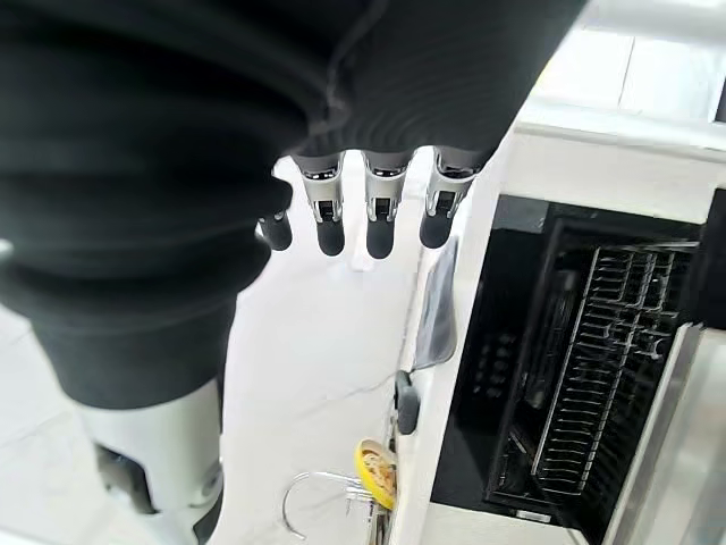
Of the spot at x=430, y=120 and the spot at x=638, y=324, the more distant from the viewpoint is the spot at x=638, y=324.
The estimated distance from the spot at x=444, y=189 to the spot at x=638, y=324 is 58 cm.
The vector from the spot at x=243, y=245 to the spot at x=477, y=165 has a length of 9 cm.
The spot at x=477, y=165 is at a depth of 12 cm.
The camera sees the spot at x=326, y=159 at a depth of 12 cm.
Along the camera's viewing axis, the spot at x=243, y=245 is 6 cm out.
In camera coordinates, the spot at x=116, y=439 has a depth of 6 cm.
